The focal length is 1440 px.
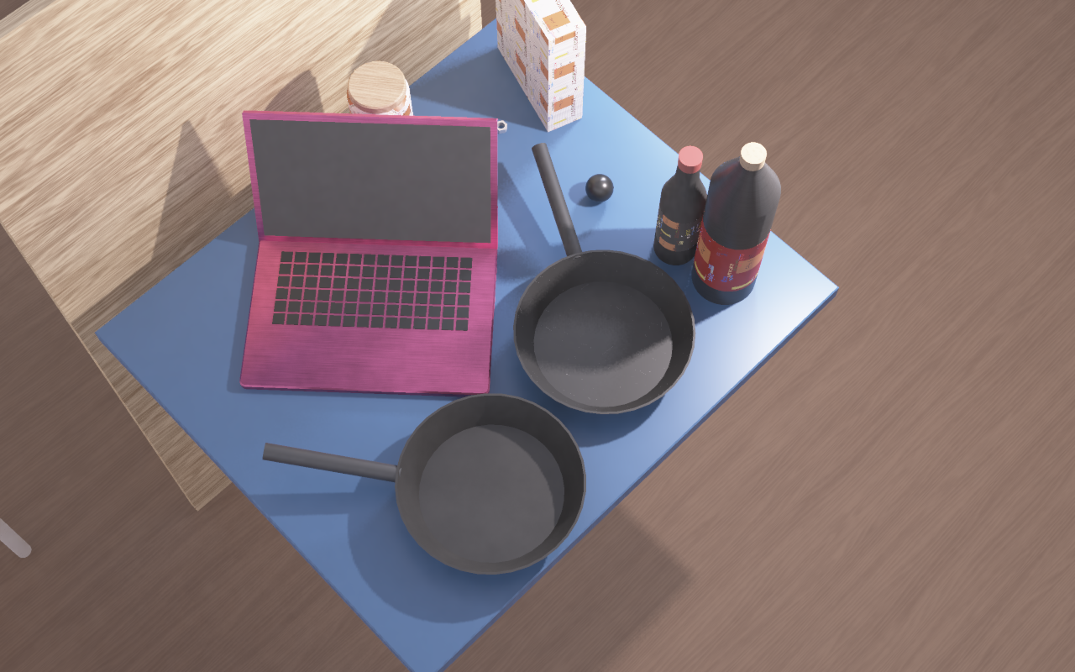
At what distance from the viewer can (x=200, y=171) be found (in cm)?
199.2

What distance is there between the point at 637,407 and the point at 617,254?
0.225 metres

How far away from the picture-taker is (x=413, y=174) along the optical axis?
190.6 cm

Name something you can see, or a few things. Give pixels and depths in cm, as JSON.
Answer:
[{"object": "laptop", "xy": [372, 253], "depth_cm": 197.6}]

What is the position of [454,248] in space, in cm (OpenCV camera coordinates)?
(-11.4, -12.1, 197.9)

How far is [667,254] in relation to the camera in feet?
6.424

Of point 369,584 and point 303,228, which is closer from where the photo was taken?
point 369,584

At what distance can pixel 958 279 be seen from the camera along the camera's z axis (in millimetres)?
2967

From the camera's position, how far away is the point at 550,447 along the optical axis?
1.856 m

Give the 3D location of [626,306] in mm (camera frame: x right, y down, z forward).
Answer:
(120, -40, 1949)

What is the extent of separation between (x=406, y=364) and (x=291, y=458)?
0.687 ft

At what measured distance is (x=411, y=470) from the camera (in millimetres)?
1828

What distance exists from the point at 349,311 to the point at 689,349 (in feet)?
1.506

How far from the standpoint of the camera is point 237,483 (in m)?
1.846

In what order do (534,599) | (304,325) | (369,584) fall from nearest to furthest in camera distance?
(369,584) < (304,325) < (534,599)

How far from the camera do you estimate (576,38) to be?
1905 millimetres

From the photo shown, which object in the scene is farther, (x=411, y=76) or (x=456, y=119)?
(x=411, y=76)

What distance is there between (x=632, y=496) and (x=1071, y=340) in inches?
37.61
